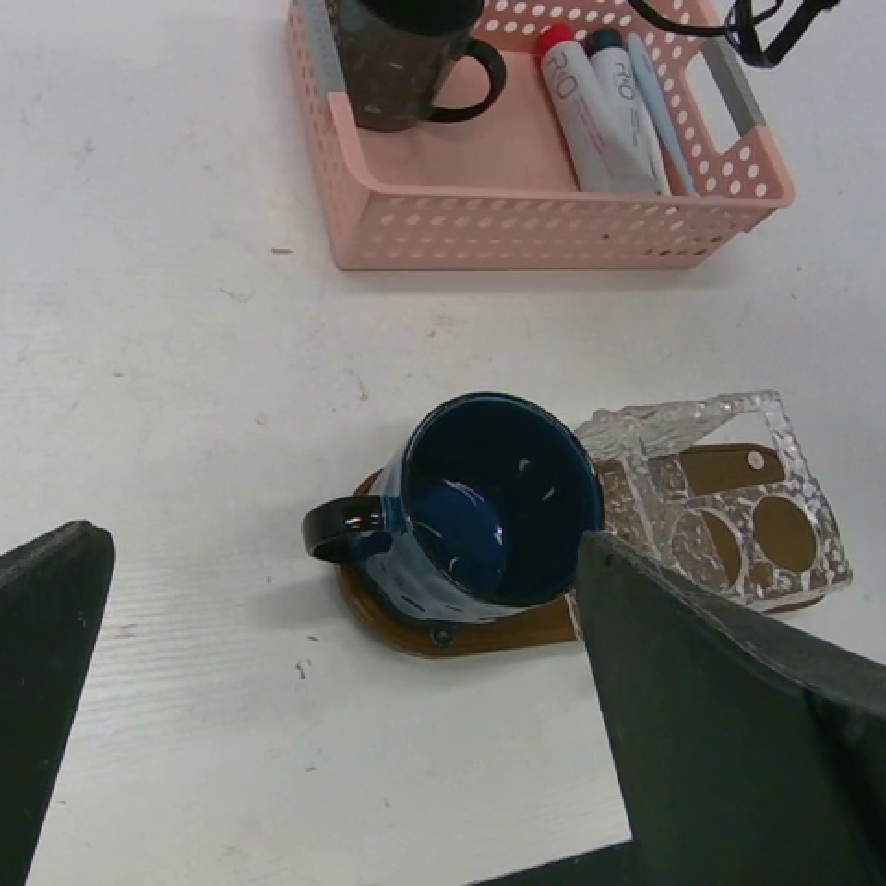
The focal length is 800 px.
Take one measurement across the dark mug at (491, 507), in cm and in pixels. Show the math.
Actual span ≈ 10.7 cm
Opposite edges: (382, 597), (575, 438)
Span in the image = sqrt((575 - 382)^2 + (597 - 438)^2) = 250 px
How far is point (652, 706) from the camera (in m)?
0.108
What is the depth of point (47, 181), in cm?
44.4
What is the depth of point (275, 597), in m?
0.392
